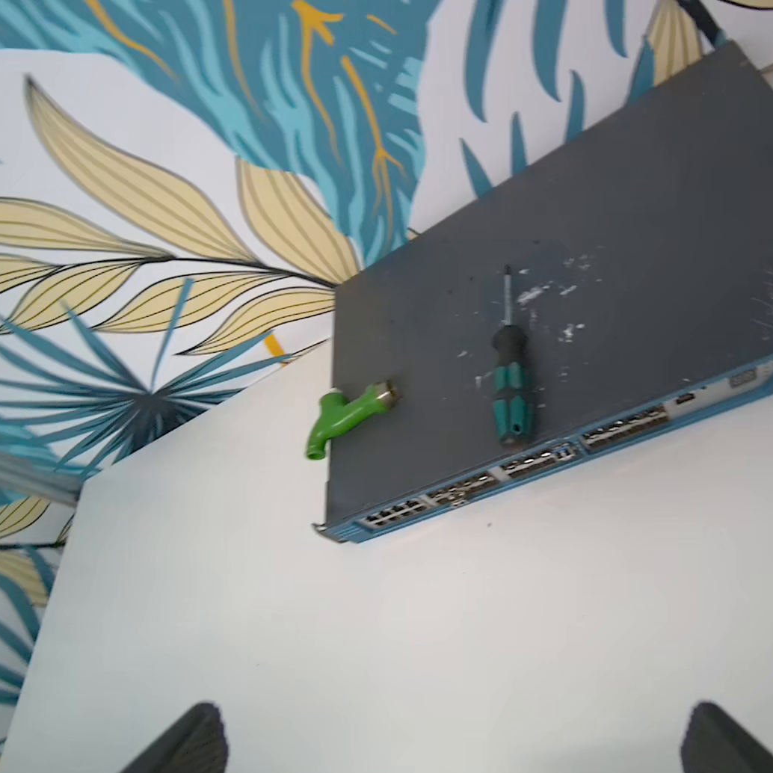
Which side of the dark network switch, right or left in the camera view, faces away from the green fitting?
Right.
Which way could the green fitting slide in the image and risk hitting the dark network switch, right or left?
Right.
